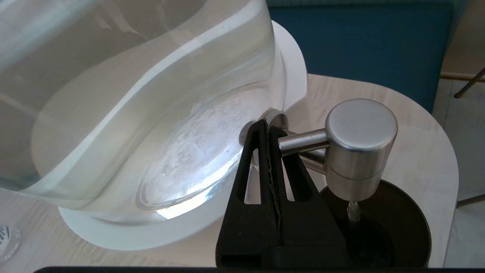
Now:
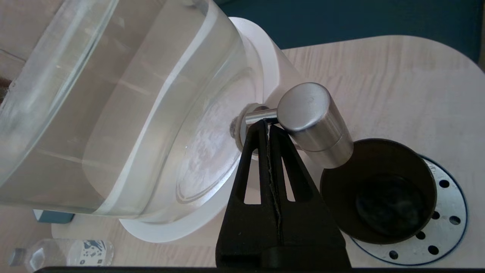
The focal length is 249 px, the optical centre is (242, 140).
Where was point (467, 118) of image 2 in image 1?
[430, 176]
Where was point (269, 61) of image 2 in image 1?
[295, 70]
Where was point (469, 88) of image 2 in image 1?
[436, 151]
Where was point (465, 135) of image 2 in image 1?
[427, 192]
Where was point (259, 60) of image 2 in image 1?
[284, 66]
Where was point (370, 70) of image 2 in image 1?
hidden
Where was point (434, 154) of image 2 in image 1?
hidden
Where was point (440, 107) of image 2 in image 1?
[409, 161]
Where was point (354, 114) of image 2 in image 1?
hidden
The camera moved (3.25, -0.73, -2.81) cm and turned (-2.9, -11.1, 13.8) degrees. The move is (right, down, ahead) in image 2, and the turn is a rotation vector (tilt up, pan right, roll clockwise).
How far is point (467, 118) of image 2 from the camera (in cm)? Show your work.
Match in image 1: (430, 176)
Lens distortion: small
Corrected for the turn = (430, 176) rotated by (2.9, 11.1, -13.8) degrees = (522, 108)
Shift in x = 522 - 467 = 55 px
Pixels from centre = 522 - 242 = 280 px
Depth = (focal length * move right - pixels from centre * move ahead) / shift = (249 * 3.25 - 280 * (-2.81)) / 55 = (809.25 - (-786.8)) / 55 = 1596.05 / 55 = 29.0 cm
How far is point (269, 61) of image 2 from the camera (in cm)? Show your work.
Match in image 1: (295, 70)
Lens distortion: small
Corrected for the turn = (295, 70) rotated by (2.9, 11.1, -13.8) degrees = (327, 34)
Shift in x = 327 - 269 = 58 px
Pixels from centre = 327 - 242 = 85 px
Depth = (focal length * move right - pixels from centre * move ahead) / shift = (249 * 3.25 - 85 * (-2.81)) / 58 = (809.25 - (-238.85)) / 58 = 1048.1 / 58 = 18.1 cm
